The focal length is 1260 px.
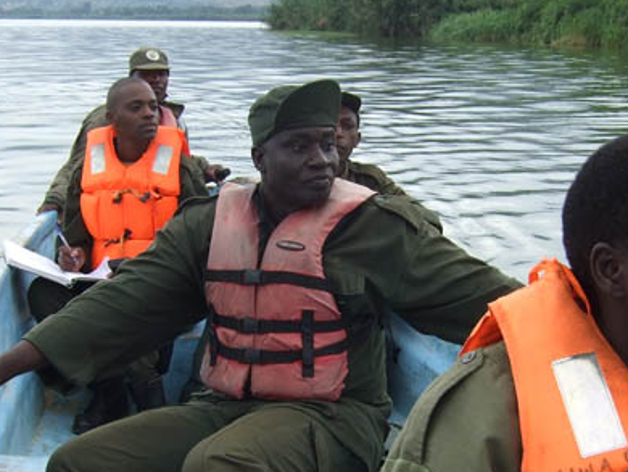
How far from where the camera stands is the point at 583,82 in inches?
847

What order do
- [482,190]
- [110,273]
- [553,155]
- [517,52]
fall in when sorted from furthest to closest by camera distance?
[517,52], [553,155], [482,190], [110,273]

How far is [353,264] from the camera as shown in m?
3.13

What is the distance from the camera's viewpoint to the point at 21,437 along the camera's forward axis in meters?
4.11

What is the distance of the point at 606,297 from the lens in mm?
1694

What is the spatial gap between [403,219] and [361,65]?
23.7 metres

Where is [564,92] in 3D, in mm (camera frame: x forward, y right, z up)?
(20023, 3950, 2250)

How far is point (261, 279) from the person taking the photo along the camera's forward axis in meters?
3.08

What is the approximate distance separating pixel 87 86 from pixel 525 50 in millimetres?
11586

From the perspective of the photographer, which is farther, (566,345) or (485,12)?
(485,12)

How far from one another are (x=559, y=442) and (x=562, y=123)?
48.8ft

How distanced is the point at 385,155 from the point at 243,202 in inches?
417

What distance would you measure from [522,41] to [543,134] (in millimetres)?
19192

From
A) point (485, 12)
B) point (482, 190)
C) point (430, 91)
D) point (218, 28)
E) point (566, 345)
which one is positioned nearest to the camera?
point (566, 345)

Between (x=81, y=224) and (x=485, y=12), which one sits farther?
(x=485, y=12)

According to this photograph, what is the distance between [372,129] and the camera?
15.9 metres

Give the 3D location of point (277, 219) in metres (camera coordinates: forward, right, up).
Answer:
(3.21, -0.09, 0.04)

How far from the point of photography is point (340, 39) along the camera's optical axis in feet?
123

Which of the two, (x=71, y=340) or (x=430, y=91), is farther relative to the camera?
(x=430, y=91)

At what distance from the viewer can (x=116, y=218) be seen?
5.59m

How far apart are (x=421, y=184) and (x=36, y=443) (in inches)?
311

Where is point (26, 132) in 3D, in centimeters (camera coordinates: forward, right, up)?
(1703, -384, 137)

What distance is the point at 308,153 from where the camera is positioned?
3113 millimetres
